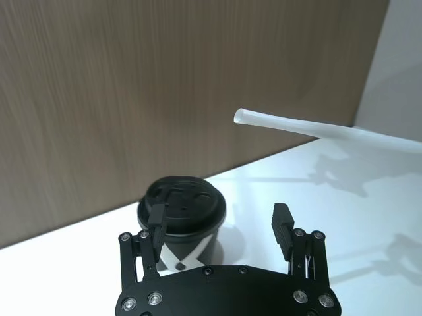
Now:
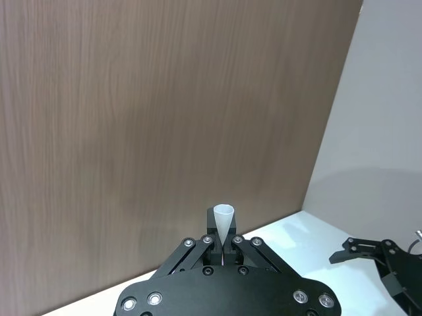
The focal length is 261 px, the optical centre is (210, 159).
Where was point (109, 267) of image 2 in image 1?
[139, 177]
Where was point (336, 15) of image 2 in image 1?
out of view
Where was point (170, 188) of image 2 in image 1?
[195, 86]
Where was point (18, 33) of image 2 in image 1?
out of view
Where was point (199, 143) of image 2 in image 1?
[224, 27]
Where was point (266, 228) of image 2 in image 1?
[311, 143]
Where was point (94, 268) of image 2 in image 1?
[123, 177]
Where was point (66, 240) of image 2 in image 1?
[86, 142]
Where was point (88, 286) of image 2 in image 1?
[121, 196]
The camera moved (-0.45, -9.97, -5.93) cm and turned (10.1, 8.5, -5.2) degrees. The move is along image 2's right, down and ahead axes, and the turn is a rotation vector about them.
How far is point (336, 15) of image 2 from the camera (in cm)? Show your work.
Same point in image 1: out of view, so can't triangulate
Depth by eye ~ 62.4 cm
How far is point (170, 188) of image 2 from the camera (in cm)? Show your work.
Same point in image 1: (195, 86)
Lens distortion: small
With the camera's turn undone = (195, 86) rotated by (-10.1, -8.5, 5.2) degrees = (161, 130)
Disparity in y = 130 - 188 = -58 px
Pixels from centre = 130 - 159 = -29 px
Depth = (focal length * move down - pixels from centre * move ahead) / disparity = (261 * (-9.97) - (-29) * (-5.93)) / (-58) = (-2602.17 - 171.97) / (-58) = -2774.14 / (-58) = 47.8 cm
